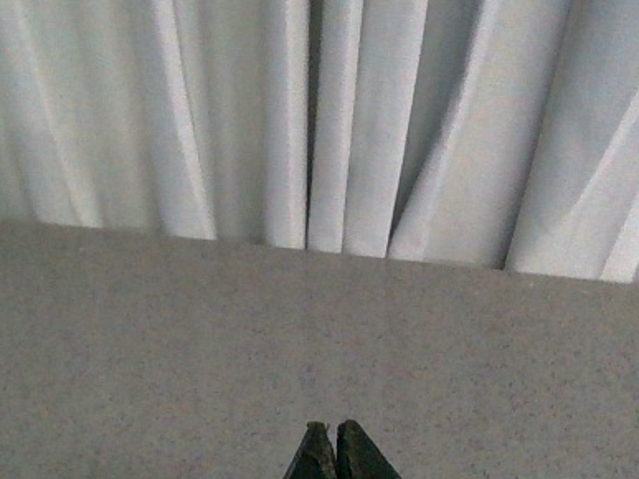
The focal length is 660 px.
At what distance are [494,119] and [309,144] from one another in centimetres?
14.7

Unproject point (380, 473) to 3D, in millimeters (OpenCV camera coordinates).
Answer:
(8, 30, 84)

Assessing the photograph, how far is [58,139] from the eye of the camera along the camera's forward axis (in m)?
0.603

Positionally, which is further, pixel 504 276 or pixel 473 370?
pixel 504 276

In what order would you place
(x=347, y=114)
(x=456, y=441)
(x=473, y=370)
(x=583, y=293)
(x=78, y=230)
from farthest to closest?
(x=78, y=230) > (x=583, y=293) > (x=347, y=114) > (x=473, y=370) > (x=456, y=441)

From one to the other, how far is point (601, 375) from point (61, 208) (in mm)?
505

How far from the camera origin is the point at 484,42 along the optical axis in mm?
468

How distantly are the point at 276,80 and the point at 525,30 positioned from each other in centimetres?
18.1

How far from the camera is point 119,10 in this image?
0.539 meters

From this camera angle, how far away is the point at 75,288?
1.801ft

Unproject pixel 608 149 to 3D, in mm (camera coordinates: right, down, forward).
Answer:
(203, -63, 481)

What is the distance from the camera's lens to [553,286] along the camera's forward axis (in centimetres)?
55.8

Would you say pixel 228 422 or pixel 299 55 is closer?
pixel 228 422

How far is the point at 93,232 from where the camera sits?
636 mm

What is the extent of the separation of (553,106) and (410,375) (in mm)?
222

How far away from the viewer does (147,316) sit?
0.517 meters

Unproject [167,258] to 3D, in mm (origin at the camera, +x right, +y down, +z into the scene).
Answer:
(-139, 18, 595)

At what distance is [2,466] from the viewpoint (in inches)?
14.91

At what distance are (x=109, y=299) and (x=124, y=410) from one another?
0.136m

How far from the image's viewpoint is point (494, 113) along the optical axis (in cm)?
51.6

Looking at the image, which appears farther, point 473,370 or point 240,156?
point 240,156

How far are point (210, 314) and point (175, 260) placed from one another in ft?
0.310

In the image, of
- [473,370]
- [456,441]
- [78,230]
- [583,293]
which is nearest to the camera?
[456,441]
